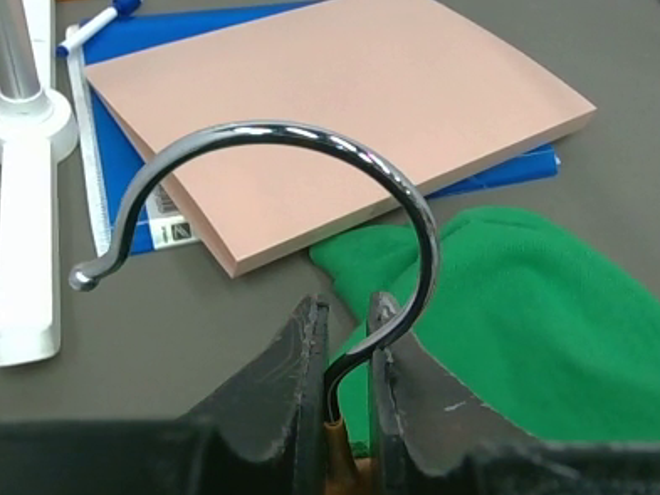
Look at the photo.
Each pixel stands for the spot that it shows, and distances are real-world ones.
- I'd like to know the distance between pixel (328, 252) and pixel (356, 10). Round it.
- Roughly 27cm
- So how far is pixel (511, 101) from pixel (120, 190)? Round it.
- Roughly 28cm
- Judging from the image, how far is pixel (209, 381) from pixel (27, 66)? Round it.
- Roughly 22cm
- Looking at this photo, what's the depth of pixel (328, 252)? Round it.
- Roughly 40cm
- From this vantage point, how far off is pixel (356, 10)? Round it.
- Roughly 56cm
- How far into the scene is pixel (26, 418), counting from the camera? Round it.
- Roughly 34cm
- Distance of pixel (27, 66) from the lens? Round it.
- Roughly 40cm
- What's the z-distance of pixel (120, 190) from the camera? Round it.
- Roughly 42cm
